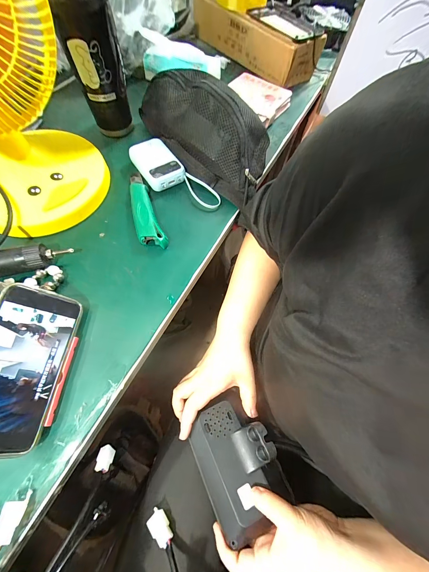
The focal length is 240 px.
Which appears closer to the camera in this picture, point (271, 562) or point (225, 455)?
point (271, 562)

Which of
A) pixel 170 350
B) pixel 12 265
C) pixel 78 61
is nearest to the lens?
pixel 12 265

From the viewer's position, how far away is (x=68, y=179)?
15.27 inches

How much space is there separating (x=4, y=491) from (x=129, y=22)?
2.642 ft

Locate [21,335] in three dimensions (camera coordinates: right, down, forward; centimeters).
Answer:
(-21.0, 5.6, 26.3)

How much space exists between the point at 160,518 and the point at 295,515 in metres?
0.155

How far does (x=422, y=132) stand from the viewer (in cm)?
13.2

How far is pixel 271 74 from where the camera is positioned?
581mm

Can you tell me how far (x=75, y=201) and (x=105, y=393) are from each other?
292mm

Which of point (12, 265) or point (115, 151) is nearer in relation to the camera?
point (12, 265)

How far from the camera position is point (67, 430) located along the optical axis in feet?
0.844

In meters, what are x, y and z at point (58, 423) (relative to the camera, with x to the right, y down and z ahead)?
(-0.174, 0.155, 0.261)

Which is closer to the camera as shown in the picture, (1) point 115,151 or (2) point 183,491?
(2) point 183,491

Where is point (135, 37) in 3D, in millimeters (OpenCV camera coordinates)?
(-164, -519, 536)

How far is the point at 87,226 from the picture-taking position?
1.265 ft

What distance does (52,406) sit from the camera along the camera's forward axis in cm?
26.1

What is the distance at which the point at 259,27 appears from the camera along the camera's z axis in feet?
1.747

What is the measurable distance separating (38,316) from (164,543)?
11.48 inches

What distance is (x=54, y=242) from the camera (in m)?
0.368

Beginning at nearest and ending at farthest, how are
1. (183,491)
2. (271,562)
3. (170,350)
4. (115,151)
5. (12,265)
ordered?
1. (271,562)
2. (183,491)
3. (12,265)
4. (115,151)
5. (170,350)

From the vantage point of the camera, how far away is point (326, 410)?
213mm

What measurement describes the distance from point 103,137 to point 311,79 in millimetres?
511

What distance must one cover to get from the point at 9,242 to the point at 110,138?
267 millimetres
